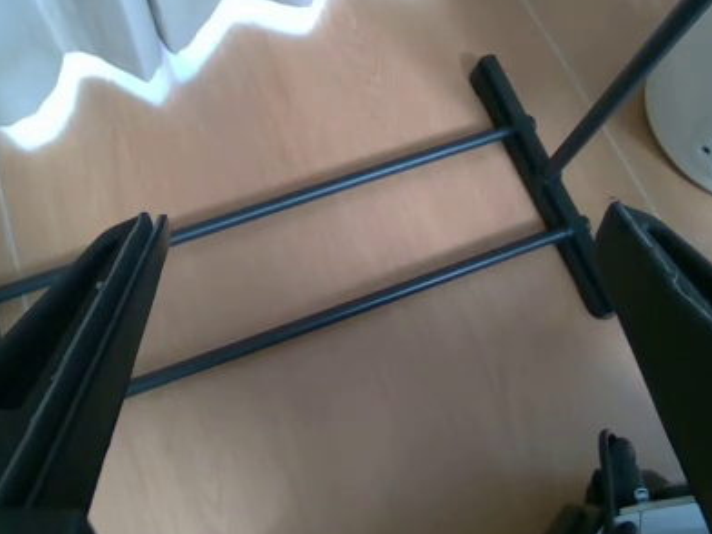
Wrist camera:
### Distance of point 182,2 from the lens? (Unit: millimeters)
780 millimeters.

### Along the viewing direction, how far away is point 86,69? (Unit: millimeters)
845 millimeters.

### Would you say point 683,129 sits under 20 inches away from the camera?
Nope.

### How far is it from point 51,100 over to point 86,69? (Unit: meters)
0.067 meters.

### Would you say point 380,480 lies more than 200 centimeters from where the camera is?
Nope.

